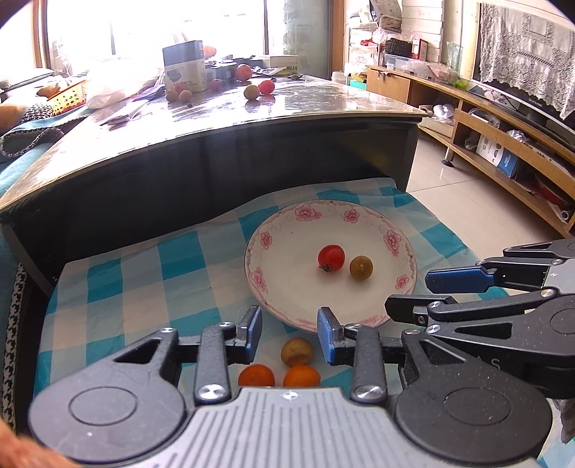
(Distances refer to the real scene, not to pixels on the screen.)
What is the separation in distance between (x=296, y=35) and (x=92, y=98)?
2.31 meters

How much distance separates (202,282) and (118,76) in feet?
2.59

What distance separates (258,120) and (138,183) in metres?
0.15

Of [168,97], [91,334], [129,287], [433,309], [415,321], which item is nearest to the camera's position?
[433,309]

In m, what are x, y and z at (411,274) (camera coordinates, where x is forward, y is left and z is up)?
(0.254, -0.125, -0.025)

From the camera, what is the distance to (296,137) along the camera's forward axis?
30.8 cm

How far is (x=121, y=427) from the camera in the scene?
1.59 inches

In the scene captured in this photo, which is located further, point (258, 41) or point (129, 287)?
point (258, 41)

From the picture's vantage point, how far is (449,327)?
0.10 metres

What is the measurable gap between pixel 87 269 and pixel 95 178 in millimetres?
133

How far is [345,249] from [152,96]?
582 mm

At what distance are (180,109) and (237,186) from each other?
17.7cm

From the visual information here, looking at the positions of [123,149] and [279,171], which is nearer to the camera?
[123,149]

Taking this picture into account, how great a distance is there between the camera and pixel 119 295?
273 mm

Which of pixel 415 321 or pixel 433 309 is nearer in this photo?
pixel 433 309

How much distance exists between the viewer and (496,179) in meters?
0.84

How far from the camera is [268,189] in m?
0.35

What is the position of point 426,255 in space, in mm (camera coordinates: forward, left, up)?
(312, -177, -7)

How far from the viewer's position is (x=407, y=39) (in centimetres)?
124.8

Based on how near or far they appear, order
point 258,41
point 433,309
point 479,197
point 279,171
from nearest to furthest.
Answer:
point 433,309
point 279,171
point 479,197
point 258,41

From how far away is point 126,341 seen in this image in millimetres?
234

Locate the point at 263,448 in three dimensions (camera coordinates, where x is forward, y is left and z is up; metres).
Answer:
(0.042, 0.005, -0.039)

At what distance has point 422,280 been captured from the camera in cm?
28.6
